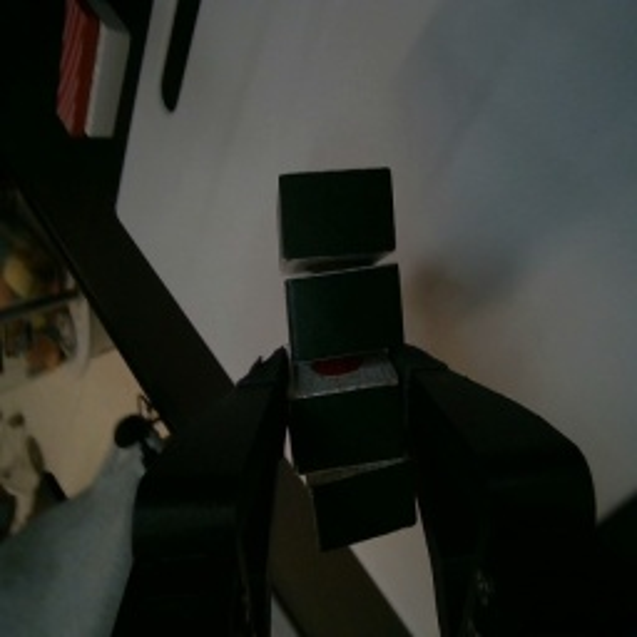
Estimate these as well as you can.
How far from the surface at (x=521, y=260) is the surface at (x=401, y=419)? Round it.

About 4 inches.

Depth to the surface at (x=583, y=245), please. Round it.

About 6 inches.

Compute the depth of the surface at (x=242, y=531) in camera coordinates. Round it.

About 3 inches.

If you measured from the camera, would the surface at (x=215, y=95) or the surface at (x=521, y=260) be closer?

The surface at (x=521, y=260).

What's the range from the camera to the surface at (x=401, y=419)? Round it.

About 5 inches.

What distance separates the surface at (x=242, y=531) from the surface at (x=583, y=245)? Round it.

About 6 inches.

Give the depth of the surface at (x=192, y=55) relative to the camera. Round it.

About 11 inches.

